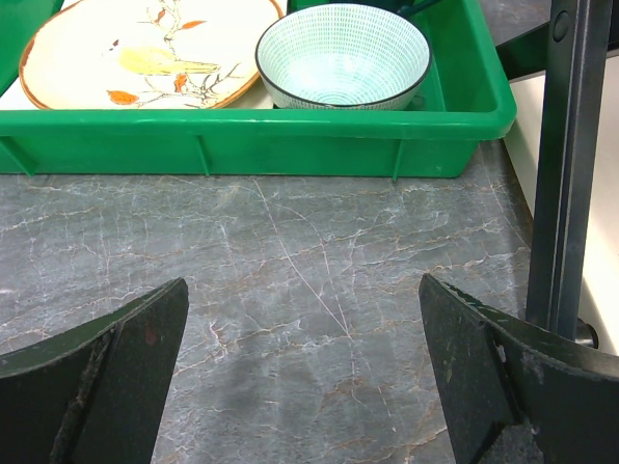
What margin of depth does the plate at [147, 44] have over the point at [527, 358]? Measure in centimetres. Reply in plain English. Approximately 26.2 centimetres.
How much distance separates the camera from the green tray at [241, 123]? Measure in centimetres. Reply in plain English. It's about 22.9 centimetres away.
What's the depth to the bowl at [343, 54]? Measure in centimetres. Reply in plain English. It's 30.4 centimetres away.
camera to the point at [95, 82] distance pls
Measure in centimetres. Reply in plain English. 31.2 centimetres or so.
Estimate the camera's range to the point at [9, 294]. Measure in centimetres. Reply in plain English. Around 23.9 centimetres.
